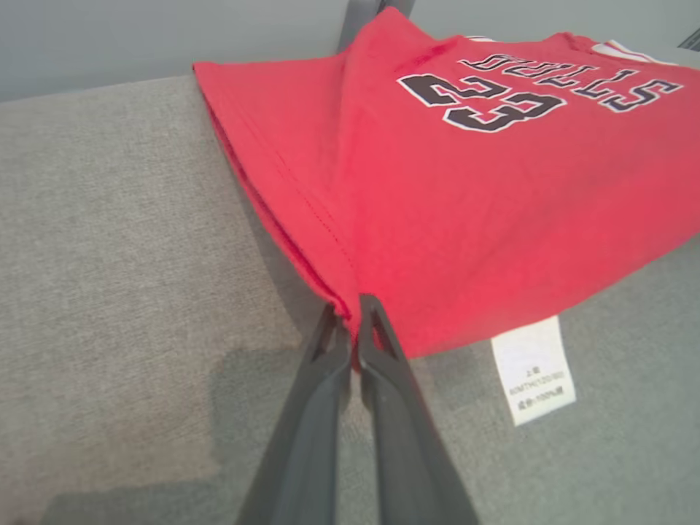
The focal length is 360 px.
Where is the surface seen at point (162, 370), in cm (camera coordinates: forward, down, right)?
(14.7, 4.5, -7.7)

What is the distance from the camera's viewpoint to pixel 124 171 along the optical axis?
182 mm

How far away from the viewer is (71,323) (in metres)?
0.146

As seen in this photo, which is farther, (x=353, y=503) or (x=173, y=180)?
(x=173, y=180)

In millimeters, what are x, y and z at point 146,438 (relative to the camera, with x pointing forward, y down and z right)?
(136, 68, -79)

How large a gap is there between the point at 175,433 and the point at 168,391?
17 millimetres

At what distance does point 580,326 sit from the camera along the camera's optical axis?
0.199 meters

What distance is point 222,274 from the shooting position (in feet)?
0.561

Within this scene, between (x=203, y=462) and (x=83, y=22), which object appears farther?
(x=83, y=22)

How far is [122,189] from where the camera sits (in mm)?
178

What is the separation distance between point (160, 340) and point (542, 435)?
0.191m

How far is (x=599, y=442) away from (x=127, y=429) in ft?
0.735

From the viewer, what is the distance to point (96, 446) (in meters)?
0.131

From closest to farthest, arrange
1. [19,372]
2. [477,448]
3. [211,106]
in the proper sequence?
[19,372] < [477,448] < [211,106]

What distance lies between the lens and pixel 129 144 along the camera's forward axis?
0.191 metres

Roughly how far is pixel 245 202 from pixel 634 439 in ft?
0.793

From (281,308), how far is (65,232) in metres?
0.101

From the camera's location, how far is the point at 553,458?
0.173 m

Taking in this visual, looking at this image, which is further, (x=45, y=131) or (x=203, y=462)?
(x=45, y=131)

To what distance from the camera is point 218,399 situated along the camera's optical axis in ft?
0.486

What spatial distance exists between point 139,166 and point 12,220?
0.193ft

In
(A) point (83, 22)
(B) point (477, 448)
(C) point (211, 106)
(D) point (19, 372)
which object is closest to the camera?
(D) point (19, 372)

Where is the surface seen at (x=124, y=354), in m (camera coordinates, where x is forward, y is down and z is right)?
(0.146, 0.038, -0.093)
